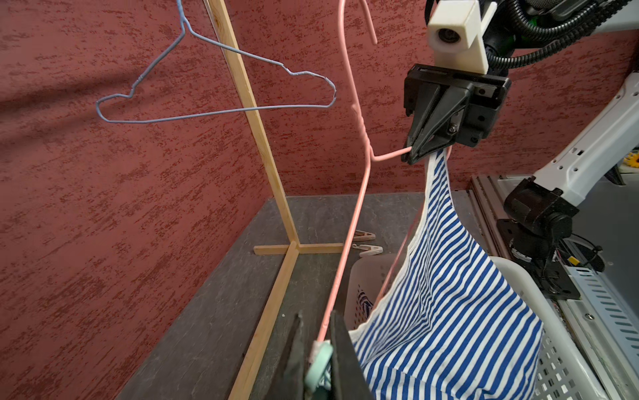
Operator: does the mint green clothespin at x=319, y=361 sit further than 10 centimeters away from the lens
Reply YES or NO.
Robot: NO.
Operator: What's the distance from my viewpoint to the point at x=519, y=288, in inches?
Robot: 13.1 inches.
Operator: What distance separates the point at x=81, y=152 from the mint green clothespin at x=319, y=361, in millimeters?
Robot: 556 millimeters.
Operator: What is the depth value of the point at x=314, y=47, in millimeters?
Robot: 674 millimeters.
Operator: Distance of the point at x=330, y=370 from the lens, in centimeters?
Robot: 7.5 centimeters.
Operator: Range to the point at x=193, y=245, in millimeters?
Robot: 615 millimeters.
